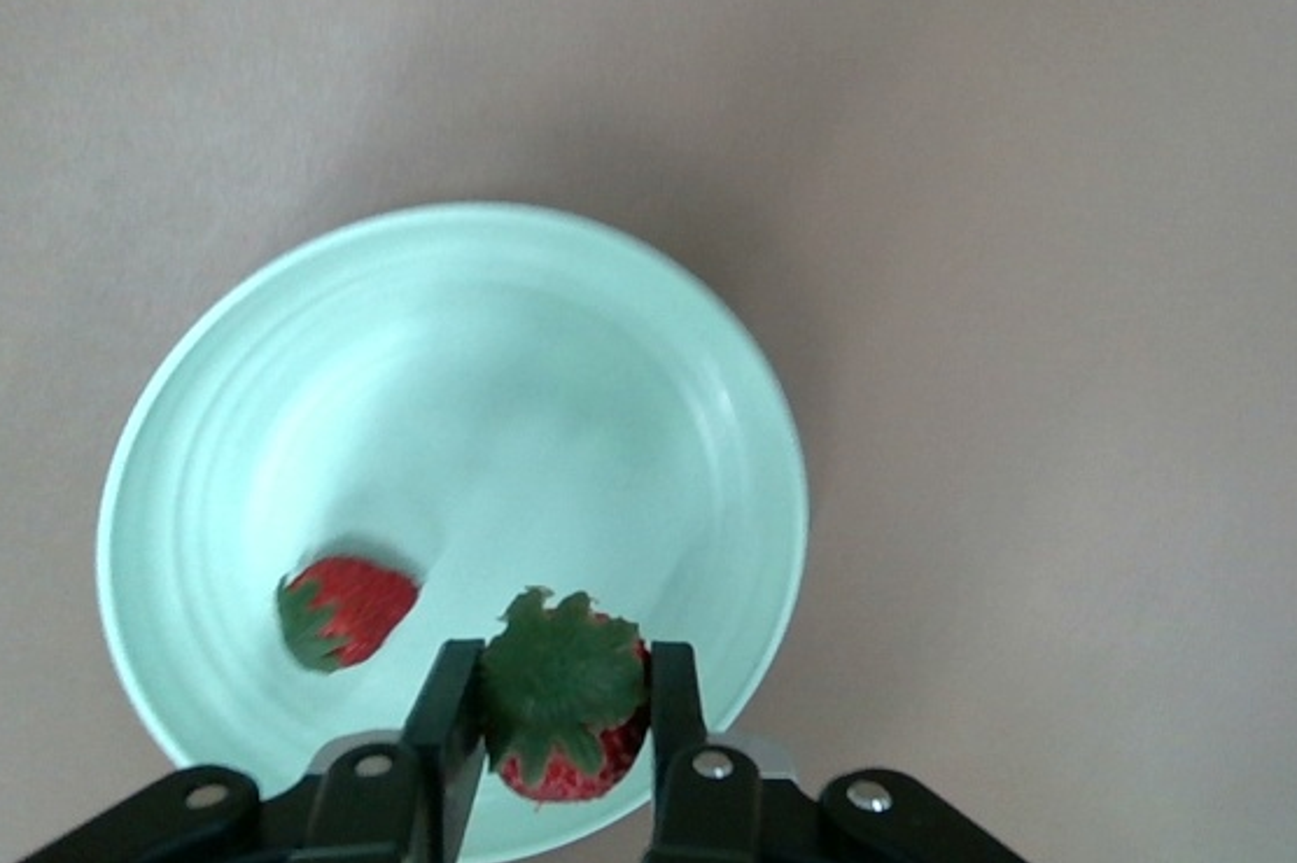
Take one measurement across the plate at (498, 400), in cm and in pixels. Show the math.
Real size: about 19.1 cm
Opposite edges: (99, 537), (793, 434)
Apparent size = sqrt((793 - 99)^2 + (537 - 434)^2) = 702 px
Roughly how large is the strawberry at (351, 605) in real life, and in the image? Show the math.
Real size: about 3.7 cm
Opposite edges: (286, 638), (407, 577)
Apparent size = sqrt((407 - 286)^2 + (638 - 577)^2) = 136 px
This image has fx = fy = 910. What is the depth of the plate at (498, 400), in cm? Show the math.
Depth = focal length * real size / apparent size = 910 * 19.1 / 702 = 24.8 cm
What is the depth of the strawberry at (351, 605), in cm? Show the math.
Depth = focal length * real size / apparent size = 910 * 3.7 / 136 = 24.8 cm
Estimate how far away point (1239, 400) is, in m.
0.341
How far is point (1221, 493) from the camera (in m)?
0.346
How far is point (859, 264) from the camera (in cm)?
29.6
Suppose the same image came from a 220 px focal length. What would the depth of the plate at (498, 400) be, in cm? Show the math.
Depth = focal length * real size / apparent size = 220 * 19.1 / 702 = 6.0 cm
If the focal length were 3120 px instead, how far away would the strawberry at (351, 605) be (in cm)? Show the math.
Depth = focal length * real size / apparent size = 3120 * 3.7 / 136 = 84.9 cm
